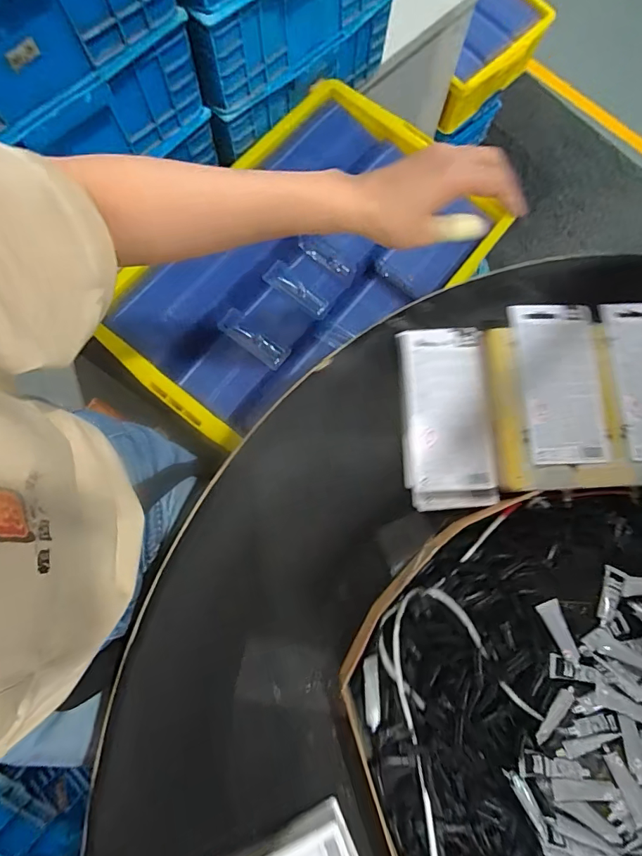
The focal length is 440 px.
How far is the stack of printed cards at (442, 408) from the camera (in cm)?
44.9
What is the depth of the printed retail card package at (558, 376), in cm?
44.1
